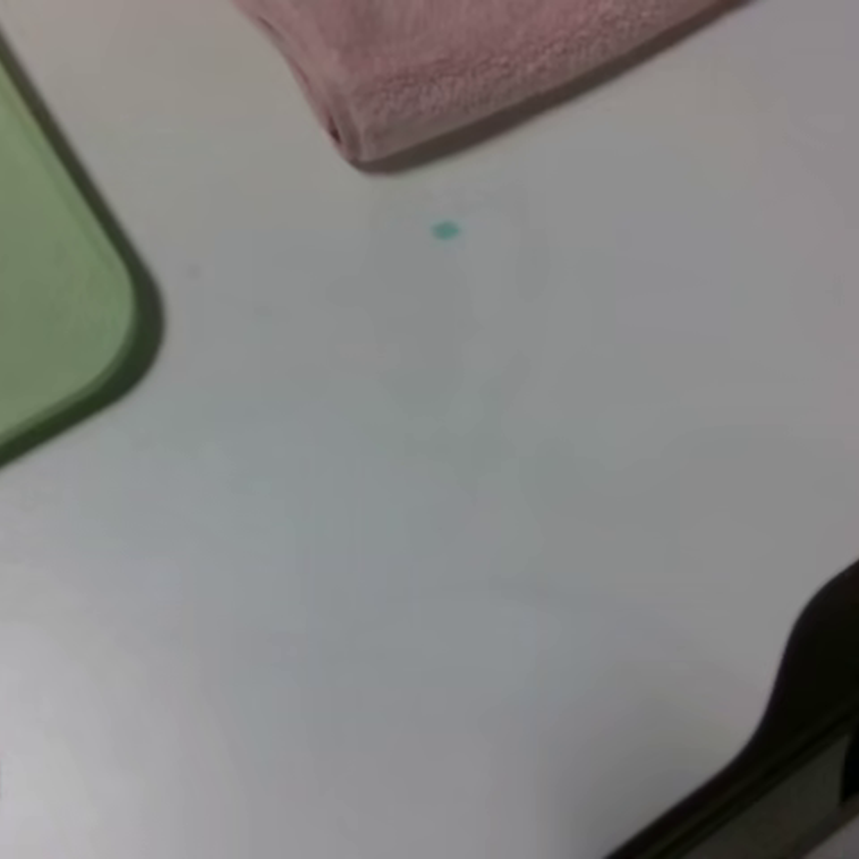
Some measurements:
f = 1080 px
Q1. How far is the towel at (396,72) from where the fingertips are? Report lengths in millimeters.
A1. 273

